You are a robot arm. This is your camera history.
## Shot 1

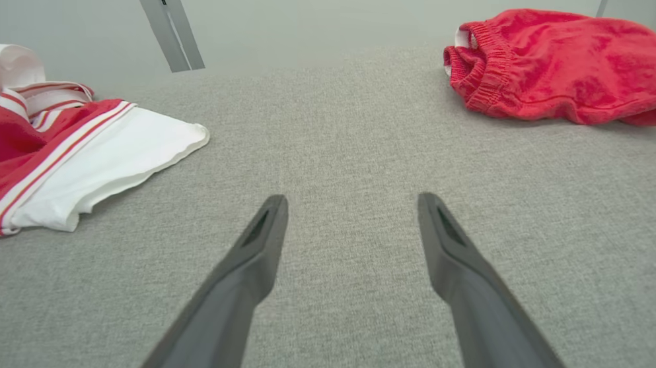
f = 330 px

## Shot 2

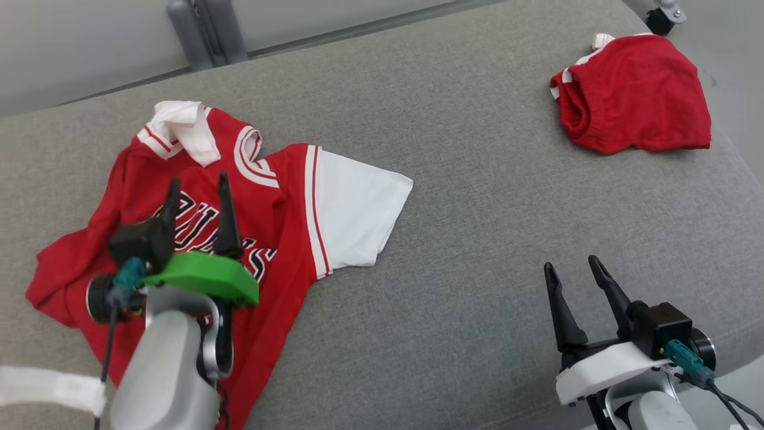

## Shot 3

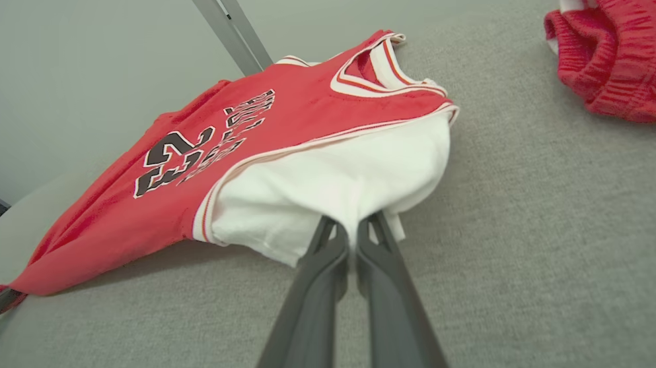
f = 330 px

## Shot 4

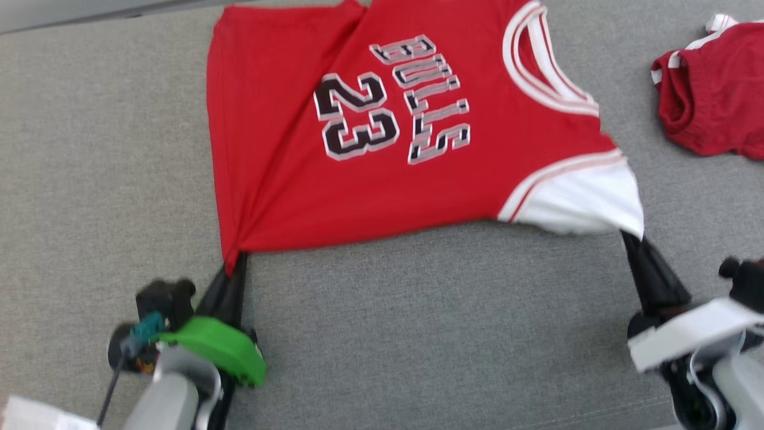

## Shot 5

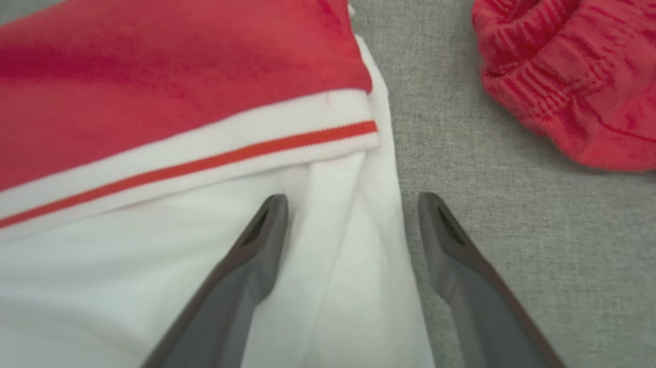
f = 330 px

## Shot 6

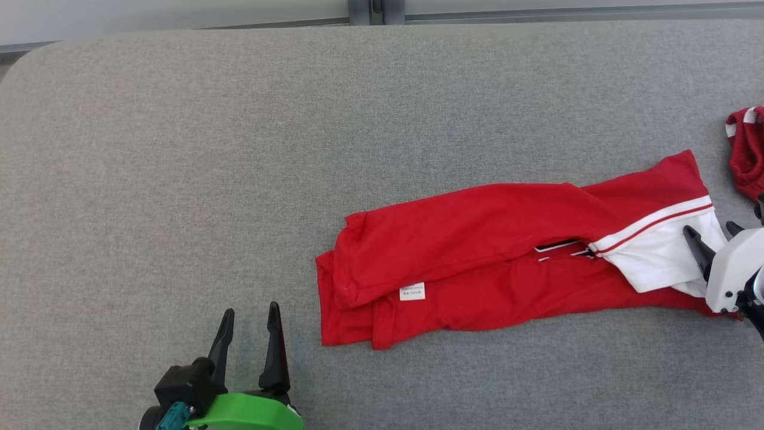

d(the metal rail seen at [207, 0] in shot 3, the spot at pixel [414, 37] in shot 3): 49.7 centimetres
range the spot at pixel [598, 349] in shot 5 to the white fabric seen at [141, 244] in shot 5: 15.0 centimetres
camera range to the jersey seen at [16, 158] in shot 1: 25.6 centimetres
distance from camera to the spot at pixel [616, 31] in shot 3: 15.2 centimetres
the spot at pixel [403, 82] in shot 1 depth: 31.8 centimetres
